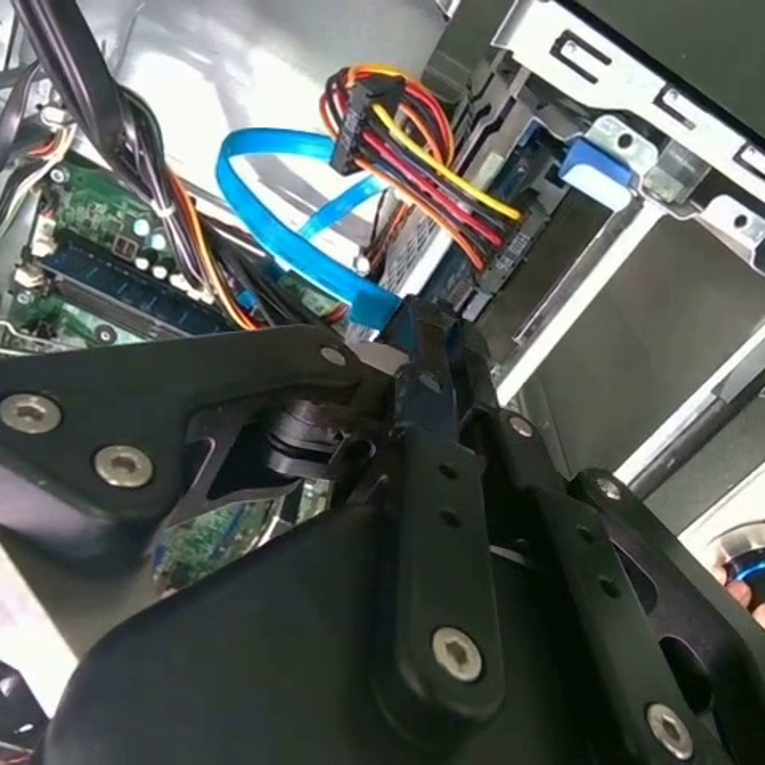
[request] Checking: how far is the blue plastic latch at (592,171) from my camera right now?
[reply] 14.1 centimetres
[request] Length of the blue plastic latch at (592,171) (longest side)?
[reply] 1.8 centimetres
